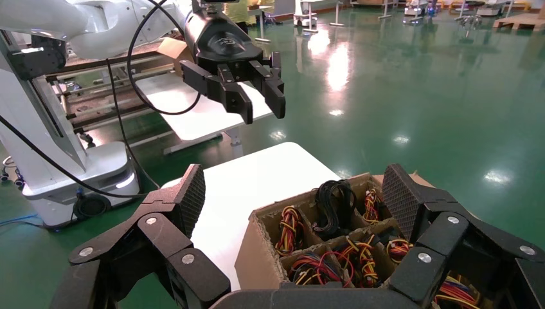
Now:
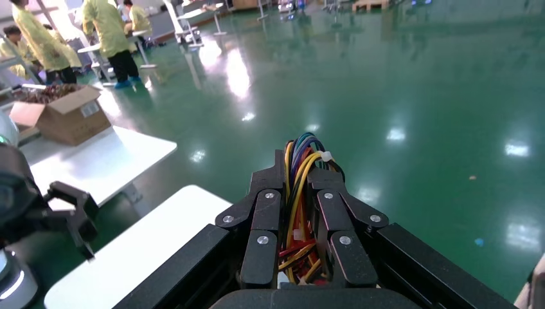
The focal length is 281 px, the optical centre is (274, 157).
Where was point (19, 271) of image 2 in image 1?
[132, 172]
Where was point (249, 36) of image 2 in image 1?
[363, 33]
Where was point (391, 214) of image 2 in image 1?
hidden
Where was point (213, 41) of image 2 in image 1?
[325, 30]
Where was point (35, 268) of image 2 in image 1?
[139, 176]
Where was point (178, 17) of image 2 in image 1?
[301, 0]
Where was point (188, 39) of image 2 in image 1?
[305, 23]
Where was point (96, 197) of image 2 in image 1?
[207, 128]
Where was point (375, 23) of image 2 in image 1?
[517, 46]
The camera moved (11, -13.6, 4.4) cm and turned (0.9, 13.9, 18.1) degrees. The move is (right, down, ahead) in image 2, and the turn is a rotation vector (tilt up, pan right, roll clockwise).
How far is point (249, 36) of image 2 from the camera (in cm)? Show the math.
Match in image 1: (363, 33)
Lens distortion: small
With the camera's turn undone = (363, 33) rotated by (-0.9, -13.9, -18.1) degrees = (253, 31)
Parallax in y = 31 - 36 = -5 px, too small to triangulate
Depth ≈ 639.8 cm
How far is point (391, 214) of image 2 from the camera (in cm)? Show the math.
Match in image 1: hidden, so can't triangulate
Depth ≈ 161.2 cm
